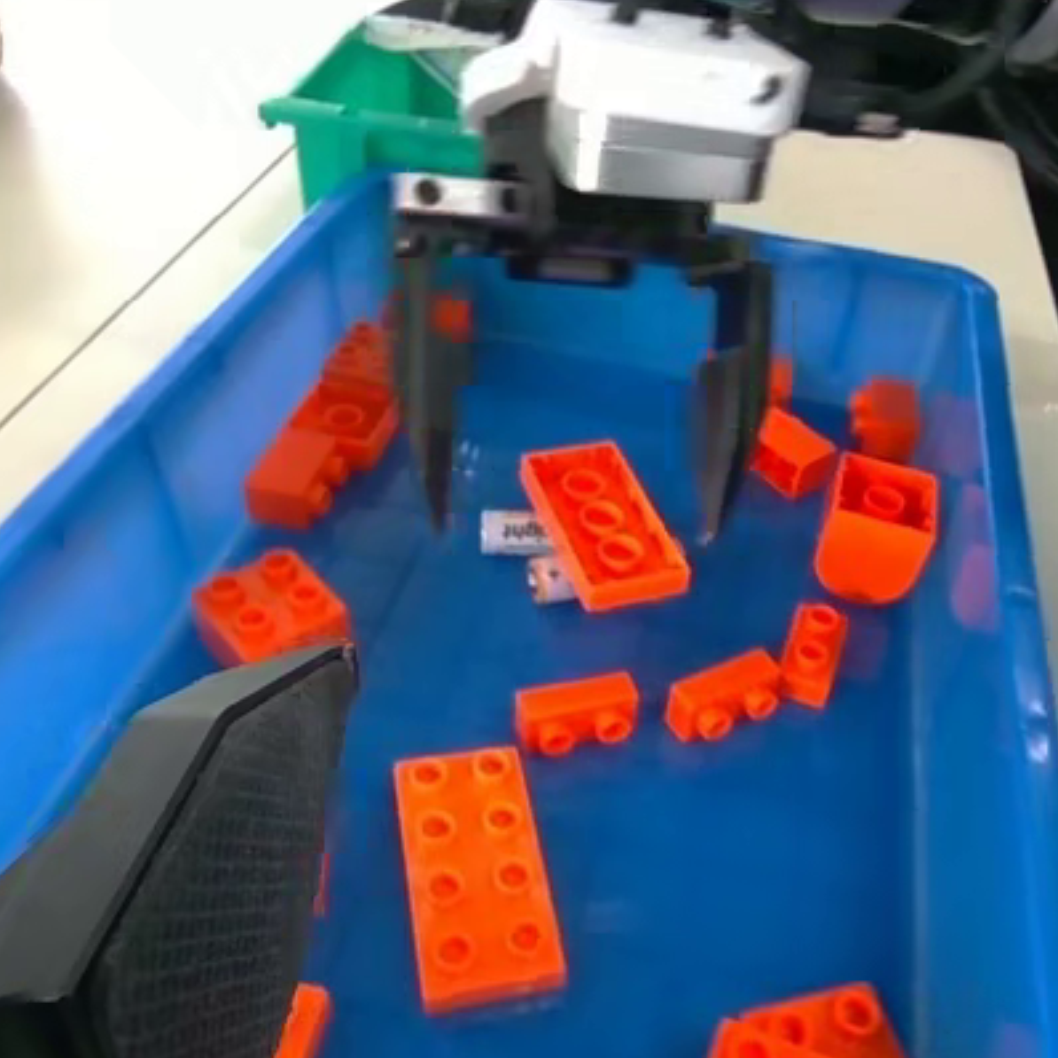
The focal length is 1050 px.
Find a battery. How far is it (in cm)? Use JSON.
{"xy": [511, 532], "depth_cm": 30.8}
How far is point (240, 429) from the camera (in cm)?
30.5
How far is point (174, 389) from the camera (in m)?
0.27
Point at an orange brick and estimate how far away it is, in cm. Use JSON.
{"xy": [490, 942], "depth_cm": 22.2}
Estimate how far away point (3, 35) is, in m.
0.58
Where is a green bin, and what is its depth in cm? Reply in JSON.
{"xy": [360, 120], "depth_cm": 37.3}
